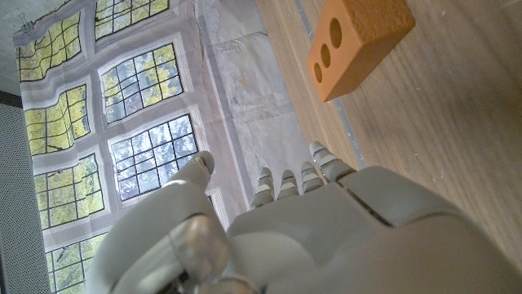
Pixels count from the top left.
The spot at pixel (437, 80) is 0.0 in above the table.
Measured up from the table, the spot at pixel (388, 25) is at 0.7 in.
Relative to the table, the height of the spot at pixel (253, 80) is 3.3 in.
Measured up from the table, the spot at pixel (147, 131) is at 16.9 in.
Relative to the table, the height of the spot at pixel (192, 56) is 9.3 in.
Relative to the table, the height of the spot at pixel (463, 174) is 0.0 in.
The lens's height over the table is 4.8 in.
